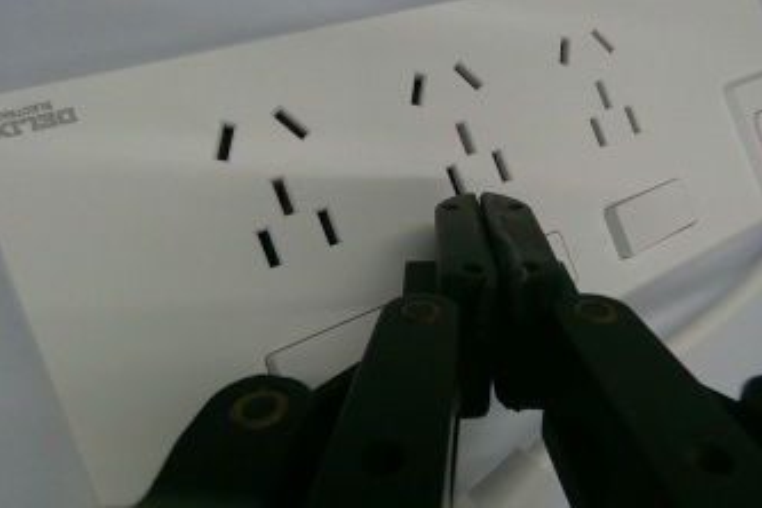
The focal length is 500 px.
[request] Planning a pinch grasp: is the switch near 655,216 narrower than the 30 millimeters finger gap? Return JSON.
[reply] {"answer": true}
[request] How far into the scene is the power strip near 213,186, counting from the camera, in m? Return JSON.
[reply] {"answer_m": 0.098}
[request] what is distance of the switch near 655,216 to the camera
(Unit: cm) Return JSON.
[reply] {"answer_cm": 13.3}
